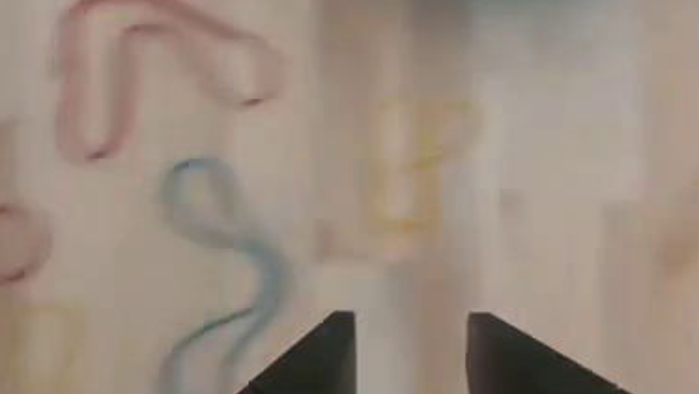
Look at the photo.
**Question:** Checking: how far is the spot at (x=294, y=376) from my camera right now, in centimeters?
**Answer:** Looks like 7.7 cm.

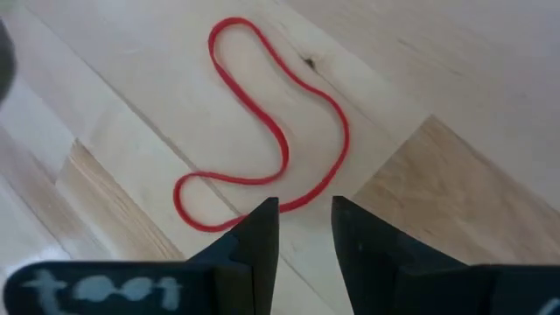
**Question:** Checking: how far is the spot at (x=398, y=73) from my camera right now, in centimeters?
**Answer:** Looks like 10.3 cm.

